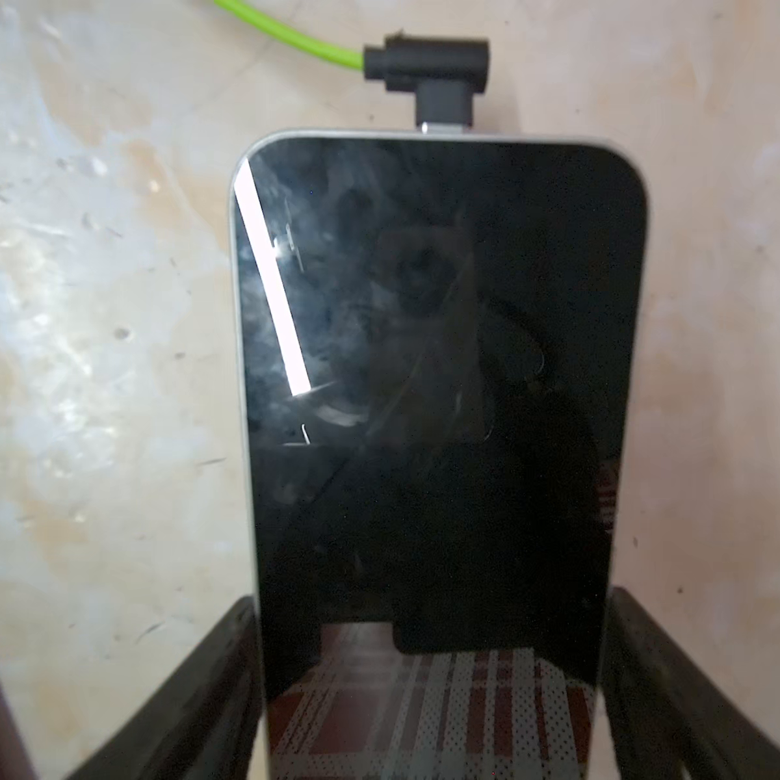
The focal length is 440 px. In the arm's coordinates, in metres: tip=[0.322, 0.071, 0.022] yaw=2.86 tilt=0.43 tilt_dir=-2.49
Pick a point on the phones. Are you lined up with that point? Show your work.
Phones: pixel (440, 377)
Going straight down, the gripper lands at: (429, 632)
Gap right in the picture ≈ -0.002 m
Gap up in the picture ≈ 0.054 m
Picture right, in the arm's axes = (cos(yaw), sin(yaw)) = (cos(2.86), sin(2.86)) = (-0.961, 0.278)
Picture up, in the arm's axes = (-sin(yaw), cos(yaw)) = (-0.278, -0.961)
Move = gap right × picture right + gap up × picture up = -0.002 × (-0.961, 0.278) + 0.054 × (-0.278, -0.961) = (-0.013, -0.052) m
Goal = tip + move = (0.322, 0.071) + (-0.013, -0.052) = (0.309, 0.019) m
Length of the move = √((-0.013)² + (-0.052)²) = 0.054 m
Lined up (within 0.02 m)? 0.054 ≥ 0.02, so no
